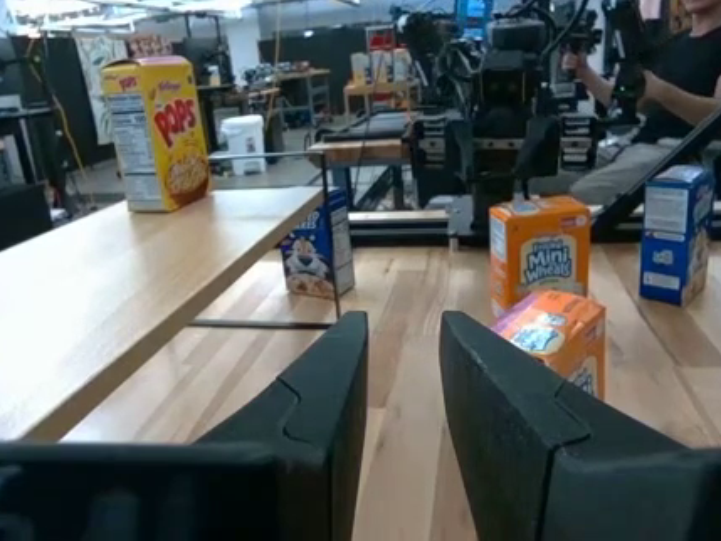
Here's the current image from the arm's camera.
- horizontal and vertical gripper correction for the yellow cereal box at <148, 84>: 180 millimetres left / 27 millimetres up
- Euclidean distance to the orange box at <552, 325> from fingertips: 180 millimetres
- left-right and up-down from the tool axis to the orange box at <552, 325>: 84 millimetres right / 74 millimetres down
